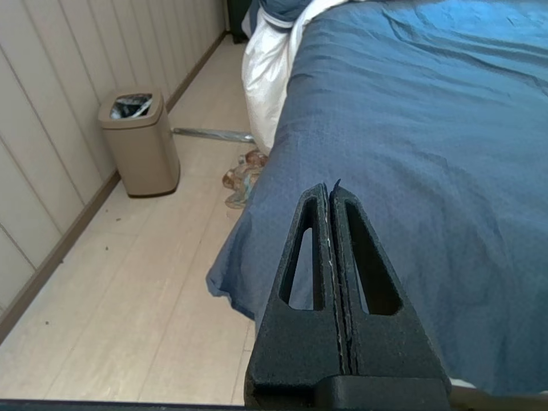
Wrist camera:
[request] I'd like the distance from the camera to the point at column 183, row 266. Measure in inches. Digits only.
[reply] 39.4
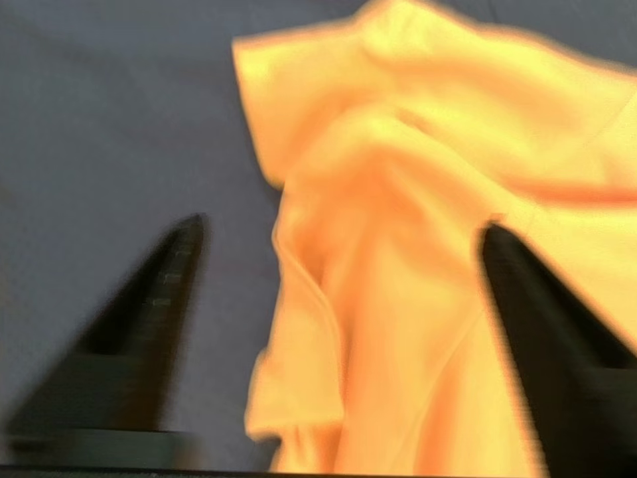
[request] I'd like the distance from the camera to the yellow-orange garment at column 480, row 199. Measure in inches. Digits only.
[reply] 7.4
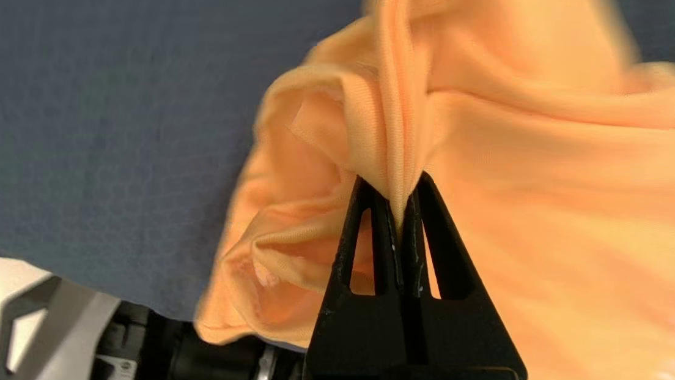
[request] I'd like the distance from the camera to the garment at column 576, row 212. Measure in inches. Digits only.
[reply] 5.7
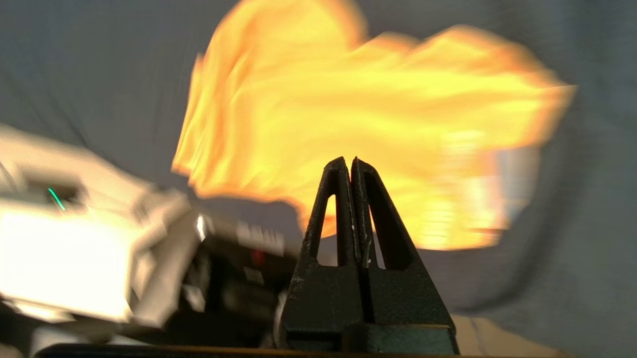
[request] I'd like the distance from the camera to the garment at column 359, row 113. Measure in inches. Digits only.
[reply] 10.6
